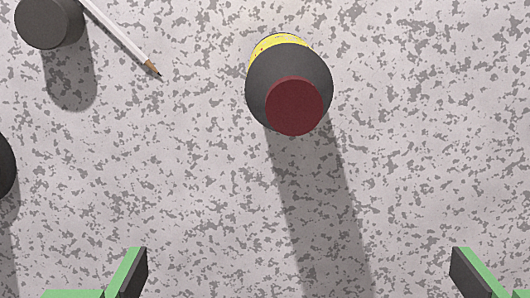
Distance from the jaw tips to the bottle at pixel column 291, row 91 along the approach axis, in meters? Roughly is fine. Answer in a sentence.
Looking down the gripper's axis, the fingertips are behind the bottle at pixel column 291, row 91 by 0.11 meters.
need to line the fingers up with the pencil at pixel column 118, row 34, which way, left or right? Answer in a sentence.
Relative to the gripper, the pencil at pixel column 118, row 34 is on the left.
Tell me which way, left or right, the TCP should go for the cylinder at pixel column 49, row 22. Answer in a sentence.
To grasp the cylinder at pixel column 49, row 22, the jaws have to slide left.
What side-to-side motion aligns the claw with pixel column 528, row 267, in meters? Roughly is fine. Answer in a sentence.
Lining my fingers up with pixel column 528, row 267 takes a sideways move of 0.25 meters right.
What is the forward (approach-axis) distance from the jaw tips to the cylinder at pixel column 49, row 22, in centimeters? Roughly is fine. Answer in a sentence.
Depth-wise, along the approach, the cylinder at pixel column 49, row 22 lies in front of the fingers by 24 centimeters.
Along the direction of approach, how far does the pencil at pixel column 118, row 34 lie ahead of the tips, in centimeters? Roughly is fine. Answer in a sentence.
Measured along the approach axis, the fingertips are short of the pencil at pixel column 118, row 34 by 27 centimeters.
